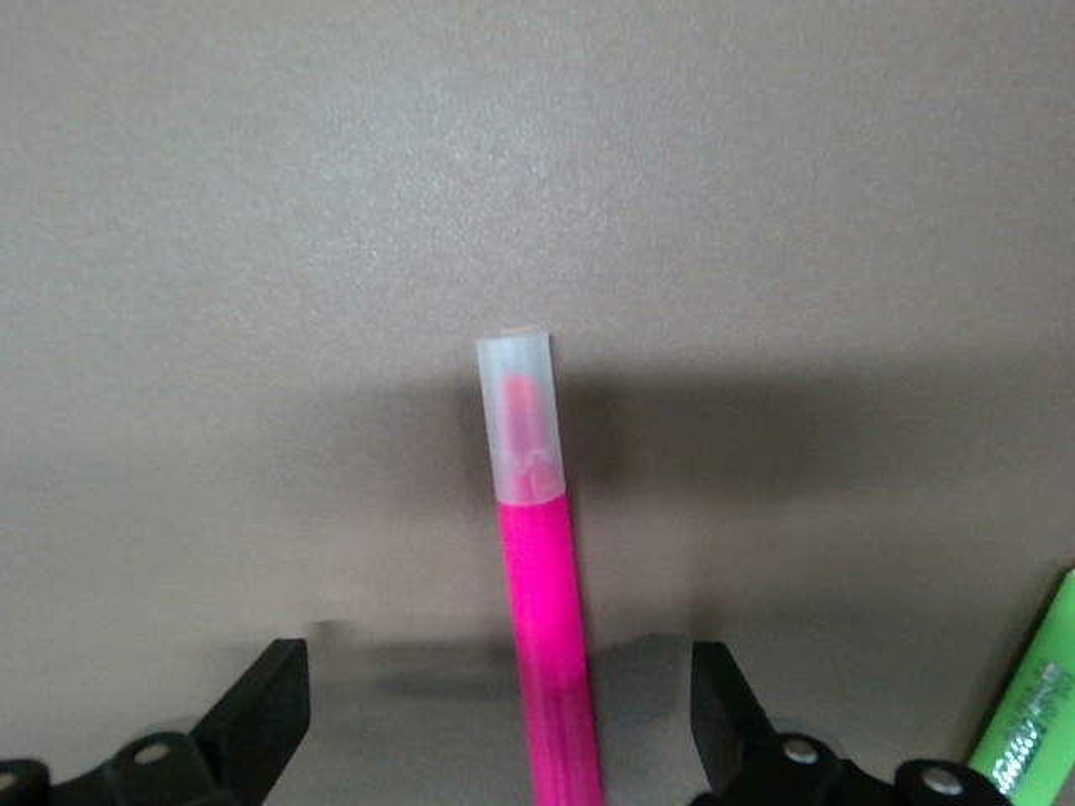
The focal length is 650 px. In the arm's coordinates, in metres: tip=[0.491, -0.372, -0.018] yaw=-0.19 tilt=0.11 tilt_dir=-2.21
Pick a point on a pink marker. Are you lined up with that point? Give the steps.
Pink marker: pixel (513, 361)
Where the gripper would land: (501, 656)
Offset right in the picture ≈ 0.006 m
Offset up in the picture ≈ 0.075 m
Picture right, in the arm's axes = (cos(yaw), sin(yaw)) = (cos(-0.19), sin(-0.19)) = (0.982, -0.189)
Picture up, in the arm's axes = (-sin(yaw), cos(yaw)) = (0.189, 0.982)
Move = offset right × picture right + offset up × picture up = 0.006 × (0.982, -0.189) + 0.075 × (0.189, 0.982) = (0.020, 0.073) m
Target = tip + move = (0.491, -0.372) + (0.020, 0.073) = (0.511, -0.299) m
Distance to move = √(0.020² + 0.073²) = 0.076 m
Lined up (within 0.02 m)? 0.076 ≥ 0.02, so no
